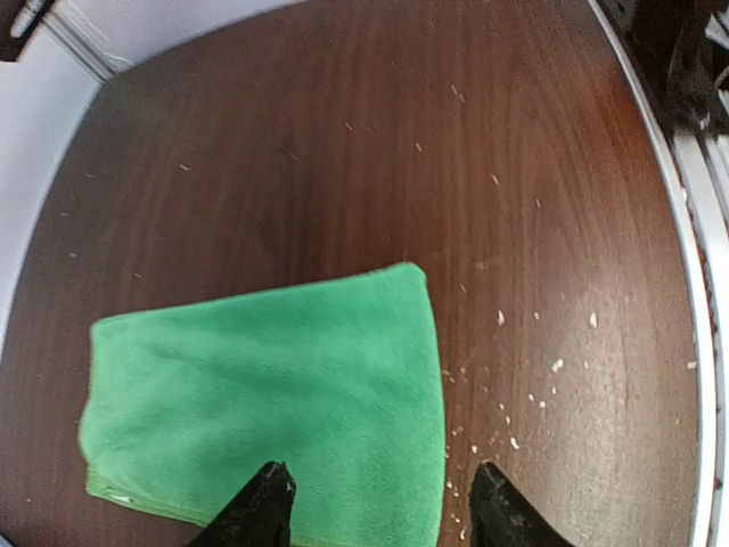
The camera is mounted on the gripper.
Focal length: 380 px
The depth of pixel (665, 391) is 6.4 in.
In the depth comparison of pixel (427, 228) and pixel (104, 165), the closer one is pixel (427, 228).
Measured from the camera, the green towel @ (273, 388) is 8.4 in away.
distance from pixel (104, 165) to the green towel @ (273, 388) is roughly 14.1 in
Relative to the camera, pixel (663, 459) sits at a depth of 6.0 in.
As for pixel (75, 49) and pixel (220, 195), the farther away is pixel (75, 49).
